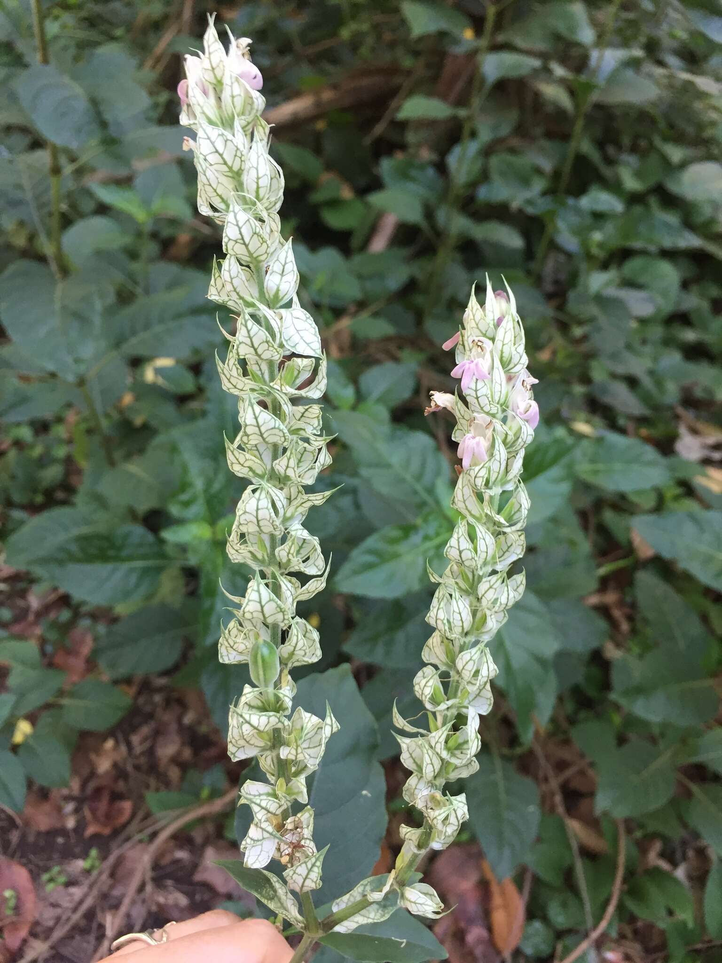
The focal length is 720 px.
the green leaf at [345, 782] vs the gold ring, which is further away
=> Looking at the green leaf at [345, 782] and the gold ring, the one further back is the green leaf.
